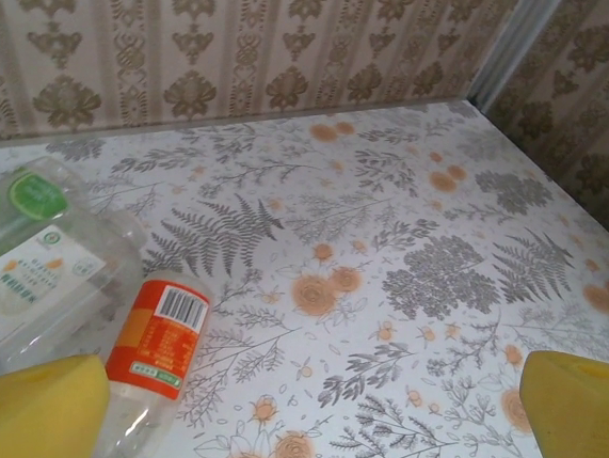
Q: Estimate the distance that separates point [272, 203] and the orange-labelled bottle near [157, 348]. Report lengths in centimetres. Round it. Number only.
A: 23
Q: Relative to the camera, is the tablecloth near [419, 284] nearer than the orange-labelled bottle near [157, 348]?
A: No.
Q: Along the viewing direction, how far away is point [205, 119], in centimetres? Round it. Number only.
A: 57
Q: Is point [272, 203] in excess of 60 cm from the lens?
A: No.
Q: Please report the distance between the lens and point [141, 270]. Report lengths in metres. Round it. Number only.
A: 0.37
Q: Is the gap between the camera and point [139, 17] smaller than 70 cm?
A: Yes.
